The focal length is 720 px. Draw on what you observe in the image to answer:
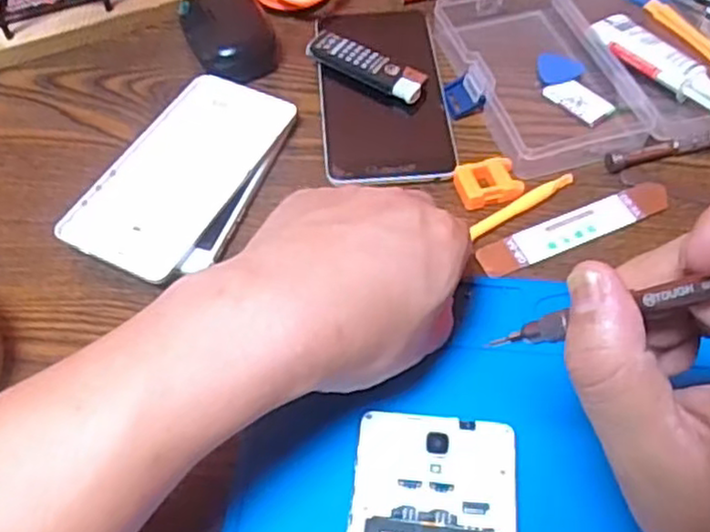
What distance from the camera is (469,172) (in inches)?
15.92

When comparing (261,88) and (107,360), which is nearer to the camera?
(107,360)

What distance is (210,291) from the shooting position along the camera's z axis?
245 mm

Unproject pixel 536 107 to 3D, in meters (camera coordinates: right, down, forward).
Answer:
(0.114, -0.100, 0.449)

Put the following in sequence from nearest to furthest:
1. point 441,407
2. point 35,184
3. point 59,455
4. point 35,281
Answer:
point 59,455 < point 441,407 < point 35,281 < point 35,184

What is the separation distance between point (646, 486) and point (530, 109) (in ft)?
0.964

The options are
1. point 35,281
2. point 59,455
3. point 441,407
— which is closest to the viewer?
point 59,455

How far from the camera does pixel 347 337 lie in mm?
257

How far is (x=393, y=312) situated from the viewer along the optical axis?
27.0 cm

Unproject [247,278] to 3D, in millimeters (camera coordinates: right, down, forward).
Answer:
(-38, 4, 252)

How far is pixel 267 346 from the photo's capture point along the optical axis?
0.238 metres

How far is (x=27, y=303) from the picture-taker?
375mm

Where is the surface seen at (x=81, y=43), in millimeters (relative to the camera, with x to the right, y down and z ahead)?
(-189, -154, 494)

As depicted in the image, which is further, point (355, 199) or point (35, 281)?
point (35, 281)

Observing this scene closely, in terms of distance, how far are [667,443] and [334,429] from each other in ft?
0.534

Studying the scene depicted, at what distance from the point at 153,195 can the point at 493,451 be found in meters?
0.229

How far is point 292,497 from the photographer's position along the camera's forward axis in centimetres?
31.4

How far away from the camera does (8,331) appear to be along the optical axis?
36.5 cm

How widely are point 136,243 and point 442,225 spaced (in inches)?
6.90

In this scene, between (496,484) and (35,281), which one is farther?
(35,281)

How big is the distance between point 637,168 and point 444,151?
0.113m

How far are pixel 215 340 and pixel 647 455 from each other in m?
0.134

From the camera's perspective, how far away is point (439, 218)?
11.87 inches
